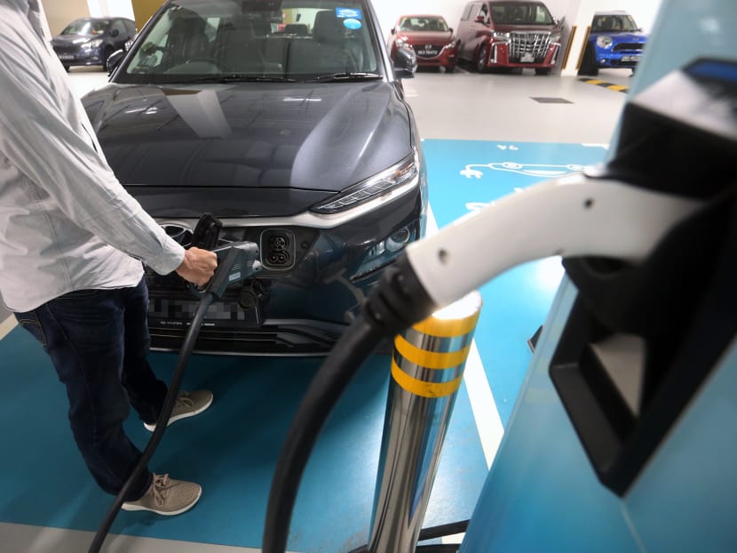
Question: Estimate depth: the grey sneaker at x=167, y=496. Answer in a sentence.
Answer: It's roughly 2.15 meters from the lens.

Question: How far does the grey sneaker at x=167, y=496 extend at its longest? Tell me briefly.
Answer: 0.31 meters.

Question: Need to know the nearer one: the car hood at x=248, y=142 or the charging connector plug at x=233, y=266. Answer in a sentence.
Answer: The charging connector plug is closest.

